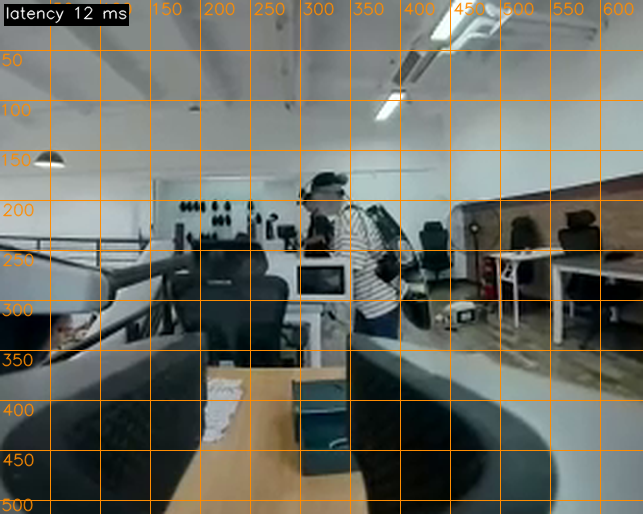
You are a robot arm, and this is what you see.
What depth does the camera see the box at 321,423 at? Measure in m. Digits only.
0.74

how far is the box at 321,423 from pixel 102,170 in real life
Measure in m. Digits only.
5.69

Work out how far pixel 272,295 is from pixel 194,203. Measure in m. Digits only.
4.34

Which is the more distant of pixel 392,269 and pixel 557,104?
pixel 557,104

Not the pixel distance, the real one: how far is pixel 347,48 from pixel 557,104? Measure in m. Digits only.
2.57

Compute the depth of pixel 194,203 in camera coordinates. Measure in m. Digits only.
5.28

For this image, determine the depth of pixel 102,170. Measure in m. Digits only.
4.93

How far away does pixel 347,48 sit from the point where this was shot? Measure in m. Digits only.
3.98

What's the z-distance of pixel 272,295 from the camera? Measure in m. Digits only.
1.44

